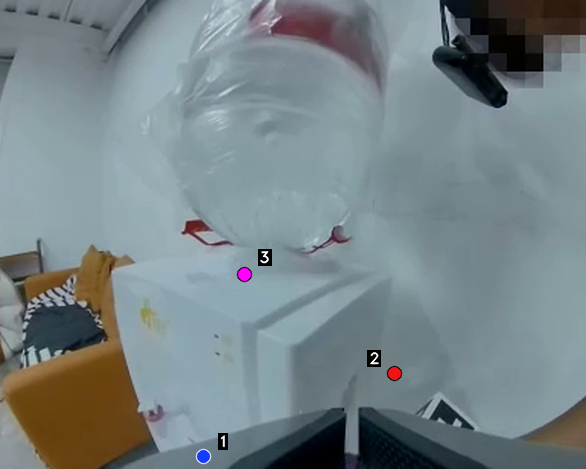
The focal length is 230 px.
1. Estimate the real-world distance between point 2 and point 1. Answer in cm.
Around 47.8 cm, point to point.
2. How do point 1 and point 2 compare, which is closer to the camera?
That would be point 1.
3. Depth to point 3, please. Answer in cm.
About 23.0 cm.
